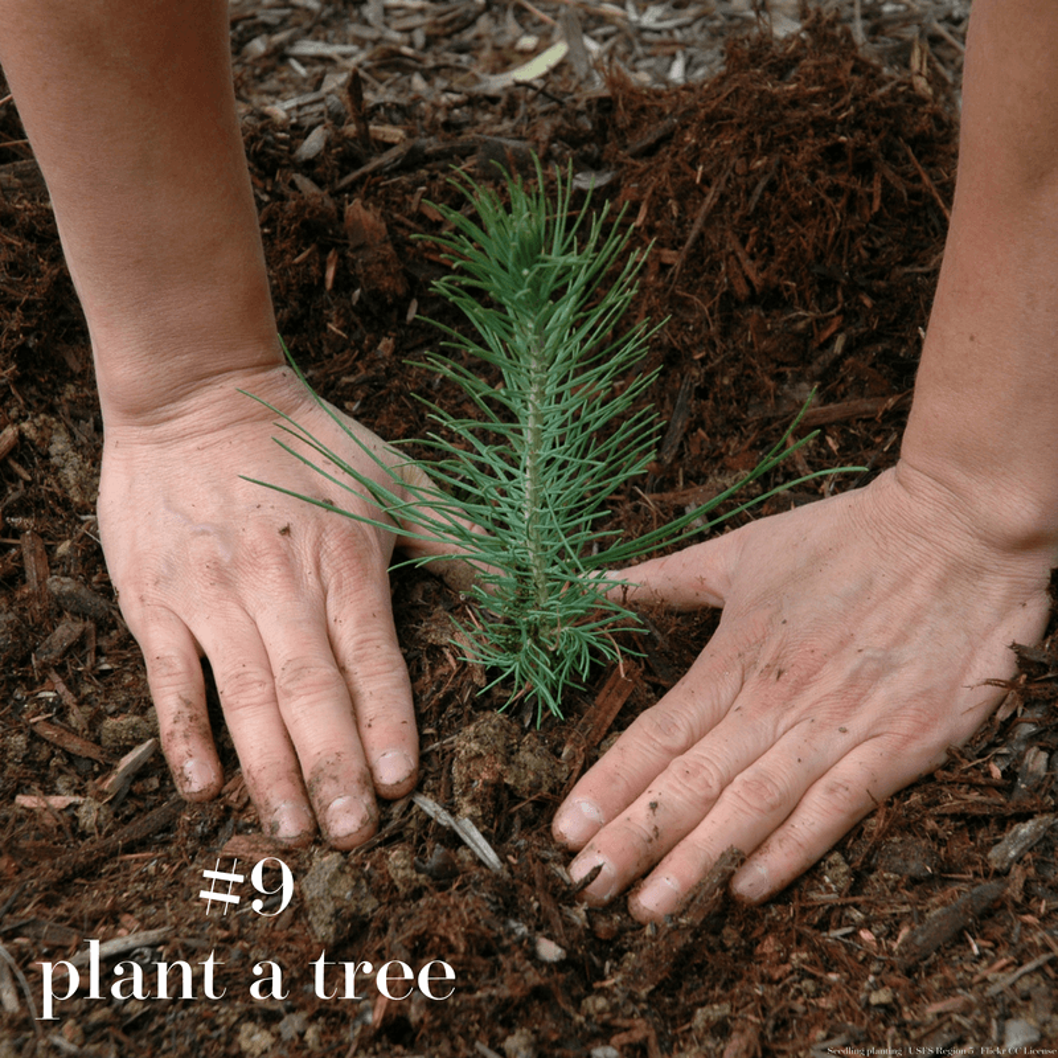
Seen from the camera, the small stone near <336, 898> lies at a depth of 506 millimetres.
Along the camera's viewing axis, the wood chip near <948, 922> is 507 millimetres out.
How much farther the spot at pixel <405, 369> is than the spot at pixel <450, 561> from the camera: 106 millimetres.
Seen from the camera, the spot at pixel <913, 655> lies at a depth of 565 millimetres.
The small stone near <336, 898> lies at a distance from the wood chip near <948, 922> of about 215 millimetres.
